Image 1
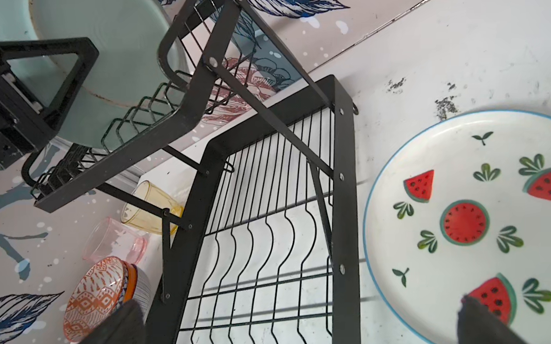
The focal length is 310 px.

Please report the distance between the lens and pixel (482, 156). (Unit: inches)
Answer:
11.3
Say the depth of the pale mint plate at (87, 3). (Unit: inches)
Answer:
11.0
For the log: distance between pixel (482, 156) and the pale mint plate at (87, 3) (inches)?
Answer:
15.3
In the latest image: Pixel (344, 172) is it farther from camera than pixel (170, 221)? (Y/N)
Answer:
N
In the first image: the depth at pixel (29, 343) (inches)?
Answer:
29.5
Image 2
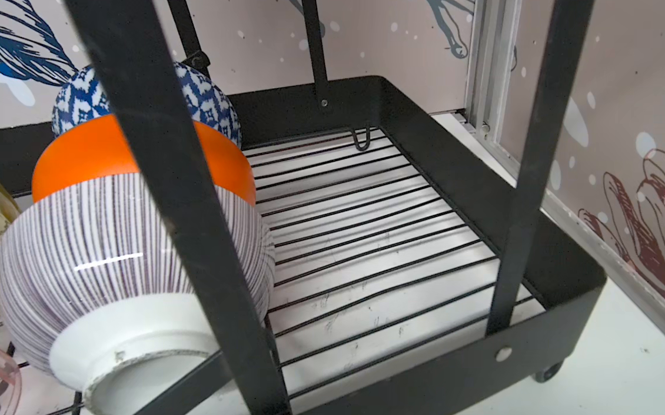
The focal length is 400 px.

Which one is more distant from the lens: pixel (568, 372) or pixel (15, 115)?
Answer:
pixel (15, 115)
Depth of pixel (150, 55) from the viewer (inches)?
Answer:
2.8
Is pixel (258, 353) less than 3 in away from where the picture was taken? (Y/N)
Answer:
N
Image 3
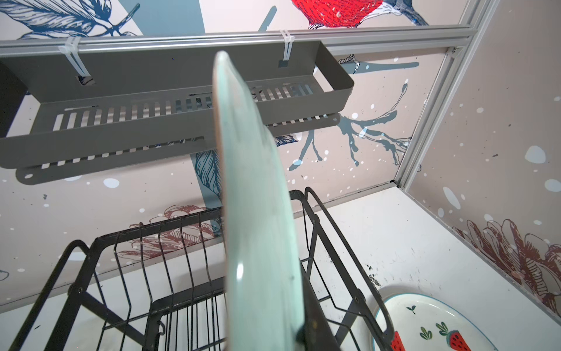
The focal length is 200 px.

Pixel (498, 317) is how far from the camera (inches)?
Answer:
15.2
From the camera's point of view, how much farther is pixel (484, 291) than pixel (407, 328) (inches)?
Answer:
2.5
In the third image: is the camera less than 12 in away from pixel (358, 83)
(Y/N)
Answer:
N
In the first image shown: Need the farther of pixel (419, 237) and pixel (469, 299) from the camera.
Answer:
pixel (419, 237)
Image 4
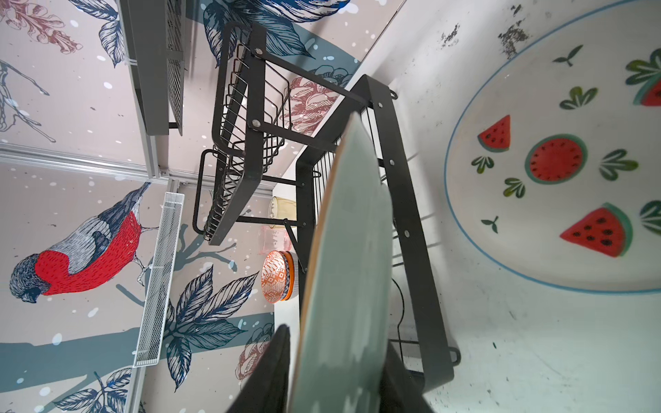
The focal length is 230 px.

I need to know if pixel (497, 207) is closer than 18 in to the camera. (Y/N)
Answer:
Y
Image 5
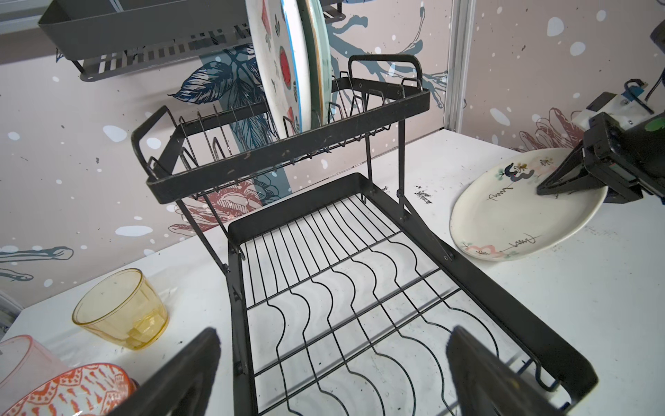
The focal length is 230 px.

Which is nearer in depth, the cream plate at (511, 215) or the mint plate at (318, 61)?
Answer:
mint plate
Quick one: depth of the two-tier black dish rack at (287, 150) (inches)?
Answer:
7.7
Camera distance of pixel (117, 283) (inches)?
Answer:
13.9
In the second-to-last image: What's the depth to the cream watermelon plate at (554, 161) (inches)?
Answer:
7.9
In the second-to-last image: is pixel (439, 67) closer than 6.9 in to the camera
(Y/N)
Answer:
N
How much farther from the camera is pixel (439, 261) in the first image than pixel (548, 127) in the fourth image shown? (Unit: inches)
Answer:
2.7
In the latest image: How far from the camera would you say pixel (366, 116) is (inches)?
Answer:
8.3
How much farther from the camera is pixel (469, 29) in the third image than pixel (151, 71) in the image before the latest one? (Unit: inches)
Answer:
3.4
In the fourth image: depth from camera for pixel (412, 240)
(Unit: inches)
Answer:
11.2
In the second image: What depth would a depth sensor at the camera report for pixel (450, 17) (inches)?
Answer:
18.0
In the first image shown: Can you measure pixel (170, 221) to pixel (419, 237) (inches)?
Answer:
13.7
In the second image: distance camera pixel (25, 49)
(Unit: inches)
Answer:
16.8
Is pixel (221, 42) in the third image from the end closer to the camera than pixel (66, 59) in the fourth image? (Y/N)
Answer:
Y
